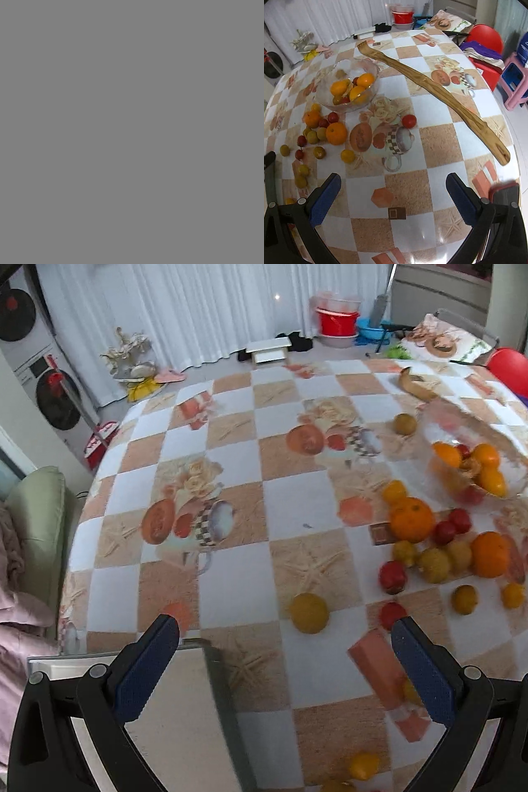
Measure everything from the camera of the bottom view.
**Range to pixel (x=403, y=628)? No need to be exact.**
About 9 cm

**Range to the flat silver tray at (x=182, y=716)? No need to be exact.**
About 14 cm

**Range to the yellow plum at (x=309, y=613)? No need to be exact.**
About 16 cm

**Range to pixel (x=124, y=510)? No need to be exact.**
About 26 cm

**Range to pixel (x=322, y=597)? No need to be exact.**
About 18 cm

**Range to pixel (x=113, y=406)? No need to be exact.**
About 181 cm

